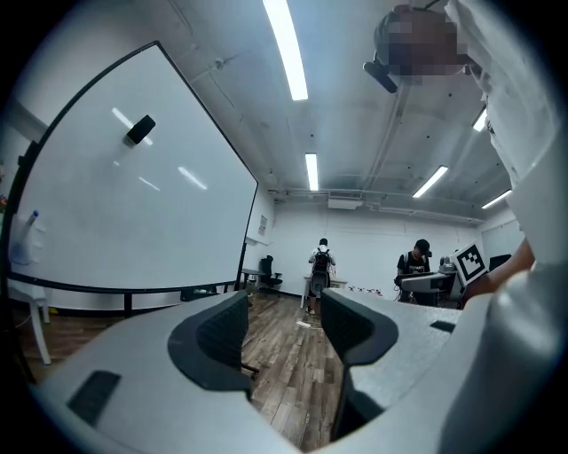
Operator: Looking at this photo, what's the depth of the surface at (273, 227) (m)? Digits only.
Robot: 4.83
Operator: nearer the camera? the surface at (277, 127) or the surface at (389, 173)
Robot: surface at (277, 127)
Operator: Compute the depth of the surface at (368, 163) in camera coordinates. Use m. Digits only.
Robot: 2.85
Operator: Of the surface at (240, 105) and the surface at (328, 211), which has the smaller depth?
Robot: surface at (240, 105)
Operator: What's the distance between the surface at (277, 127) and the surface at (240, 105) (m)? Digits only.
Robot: 0.79
